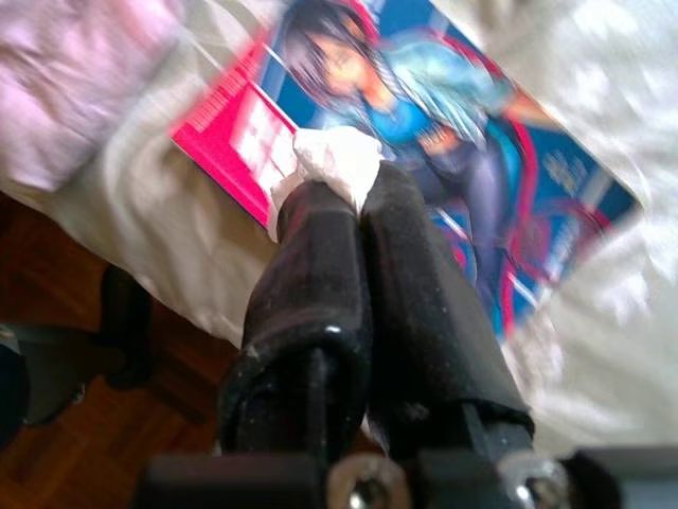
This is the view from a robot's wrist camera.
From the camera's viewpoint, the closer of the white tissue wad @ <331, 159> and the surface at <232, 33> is the white tissue wad @ <331, 159>.
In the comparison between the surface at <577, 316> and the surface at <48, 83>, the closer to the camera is the surface at <48, 83>.
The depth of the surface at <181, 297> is 26.3 centimetres.
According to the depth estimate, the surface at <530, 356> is 24.2 centimetres from the camera.
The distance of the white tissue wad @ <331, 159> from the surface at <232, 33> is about 18.0 centimetres.
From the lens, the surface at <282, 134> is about 22.3 centimetres away.
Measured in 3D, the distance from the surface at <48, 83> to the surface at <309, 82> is 12.8 centimetres.
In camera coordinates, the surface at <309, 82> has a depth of 22.2 centimetres.
